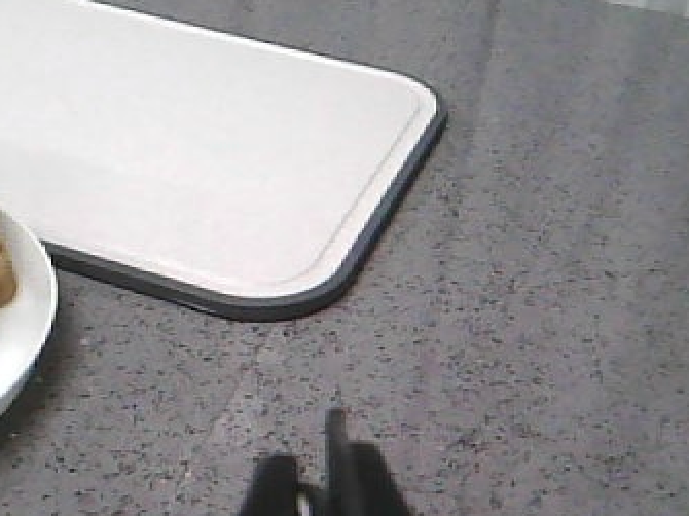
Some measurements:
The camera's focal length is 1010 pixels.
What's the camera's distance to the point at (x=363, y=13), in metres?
roughly 0.680 metres
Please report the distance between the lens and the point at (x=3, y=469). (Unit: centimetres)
roughly 32.1 centimetres
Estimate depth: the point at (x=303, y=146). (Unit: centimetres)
roughly 50.4 centimetres
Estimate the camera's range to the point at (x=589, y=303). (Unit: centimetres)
roughly 43.3 centimetres
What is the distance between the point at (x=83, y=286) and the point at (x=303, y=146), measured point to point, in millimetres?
roughly 147 millimetres
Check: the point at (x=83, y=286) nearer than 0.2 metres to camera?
nope
